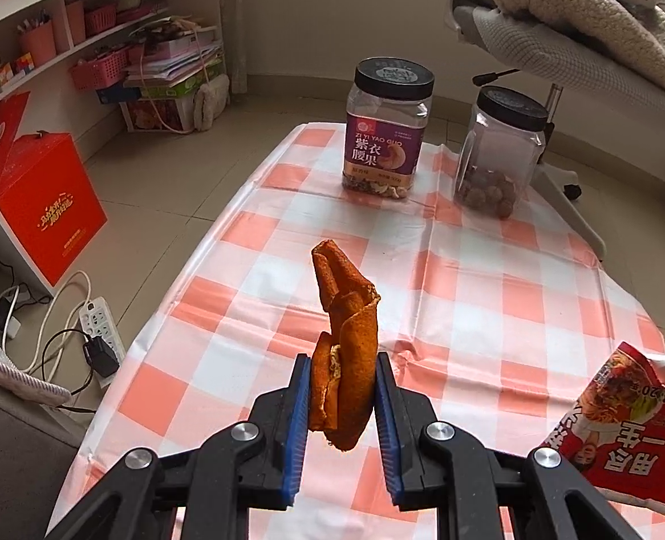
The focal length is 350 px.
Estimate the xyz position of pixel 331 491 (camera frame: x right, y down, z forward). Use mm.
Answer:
(-2, 174, 236)

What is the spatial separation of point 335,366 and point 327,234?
308mm

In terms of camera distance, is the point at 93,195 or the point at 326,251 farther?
the point at 93,195

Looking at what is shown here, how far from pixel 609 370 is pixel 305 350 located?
251 mm

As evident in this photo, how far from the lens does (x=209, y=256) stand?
391mm

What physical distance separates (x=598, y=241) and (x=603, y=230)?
0.824 feet

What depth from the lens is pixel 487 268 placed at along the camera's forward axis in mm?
386

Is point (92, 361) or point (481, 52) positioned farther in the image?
point (481, 52)

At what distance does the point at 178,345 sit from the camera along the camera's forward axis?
316 mm

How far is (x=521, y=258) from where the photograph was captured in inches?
15.66

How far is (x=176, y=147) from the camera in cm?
106.2

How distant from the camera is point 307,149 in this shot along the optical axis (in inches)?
21.12

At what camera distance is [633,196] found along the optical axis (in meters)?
0.998

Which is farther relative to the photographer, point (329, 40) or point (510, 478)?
point (329, 40)

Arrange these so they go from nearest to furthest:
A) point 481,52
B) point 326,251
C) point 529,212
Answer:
point 326,251 < point 529,212 < point 481,52

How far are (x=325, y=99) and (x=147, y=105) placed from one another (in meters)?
0.688

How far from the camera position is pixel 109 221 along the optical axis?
0.829 metres

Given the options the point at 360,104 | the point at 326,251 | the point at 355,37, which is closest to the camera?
the point at 326,251

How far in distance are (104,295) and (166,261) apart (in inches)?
6.70

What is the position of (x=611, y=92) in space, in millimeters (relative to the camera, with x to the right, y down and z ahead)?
(406, -266, 343)

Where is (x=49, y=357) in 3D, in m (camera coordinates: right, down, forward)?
(-0.609, 0.181, 0.556)

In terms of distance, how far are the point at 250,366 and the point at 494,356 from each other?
0.236m

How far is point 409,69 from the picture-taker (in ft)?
1.199
